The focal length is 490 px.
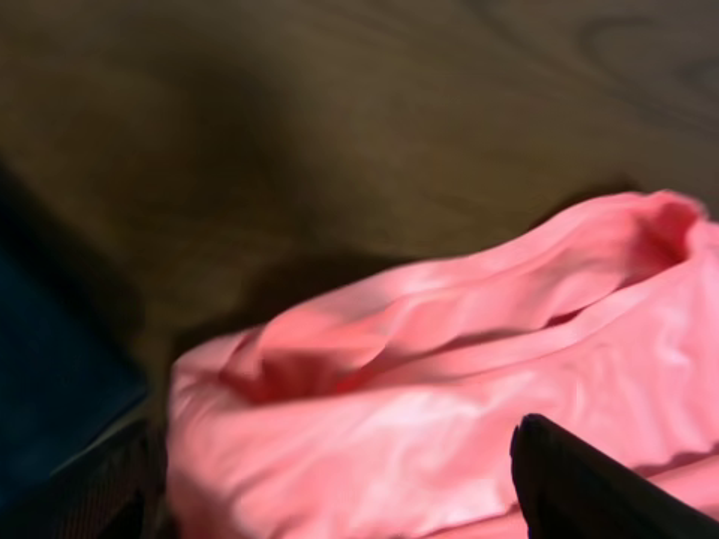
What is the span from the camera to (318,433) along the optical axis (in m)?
0.213

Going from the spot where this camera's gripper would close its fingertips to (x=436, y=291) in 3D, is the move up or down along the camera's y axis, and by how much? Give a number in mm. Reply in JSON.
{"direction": "up", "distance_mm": 22}

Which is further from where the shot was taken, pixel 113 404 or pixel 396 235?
pixel 396 235

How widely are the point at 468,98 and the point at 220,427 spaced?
0.240 meters

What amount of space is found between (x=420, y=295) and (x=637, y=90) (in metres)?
0.255

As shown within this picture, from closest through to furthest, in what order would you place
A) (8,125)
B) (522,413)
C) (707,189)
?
(8,125) < (522,413) < (707,189)

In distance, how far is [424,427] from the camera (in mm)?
238

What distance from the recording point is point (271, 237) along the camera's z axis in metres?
0.242

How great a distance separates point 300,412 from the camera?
8.19 inches

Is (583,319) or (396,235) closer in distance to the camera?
(396,235)

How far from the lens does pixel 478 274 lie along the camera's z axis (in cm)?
28.2

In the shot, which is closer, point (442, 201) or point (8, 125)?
point (8, 125)

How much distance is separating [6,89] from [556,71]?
1.075 feet

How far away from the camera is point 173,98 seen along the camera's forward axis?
237 mm

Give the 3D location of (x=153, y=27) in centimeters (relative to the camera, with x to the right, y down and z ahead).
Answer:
(-10.4, -12.2, 24.0)

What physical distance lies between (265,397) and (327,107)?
0.159m

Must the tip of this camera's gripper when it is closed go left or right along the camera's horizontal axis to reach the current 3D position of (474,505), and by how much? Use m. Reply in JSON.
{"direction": "right", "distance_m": 0.062}

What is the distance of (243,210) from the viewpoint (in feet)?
0.786

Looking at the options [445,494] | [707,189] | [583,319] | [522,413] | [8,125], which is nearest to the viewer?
[8,125]

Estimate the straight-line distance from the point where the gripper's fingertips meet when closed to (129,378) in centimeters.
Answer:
9.6

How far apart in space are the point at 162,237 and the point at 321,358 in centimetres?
9.3

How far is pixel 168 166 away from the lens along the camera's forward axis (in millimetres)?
230

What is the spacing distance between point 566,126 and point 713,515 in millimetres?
264

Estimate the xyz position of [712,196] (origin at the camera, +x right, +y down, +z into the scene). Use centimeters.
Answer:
(26.9, -5.5, 37.9)

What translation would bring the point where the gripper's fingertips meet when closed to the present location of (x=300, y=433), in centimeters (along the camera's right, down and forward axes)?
(-2.1, 3.7, 11.4)

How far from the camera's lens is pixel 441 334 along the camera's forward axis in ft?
0.858

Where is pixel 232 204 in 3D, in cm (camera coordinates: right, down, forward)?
(-6.3, -3.2, 23.8)
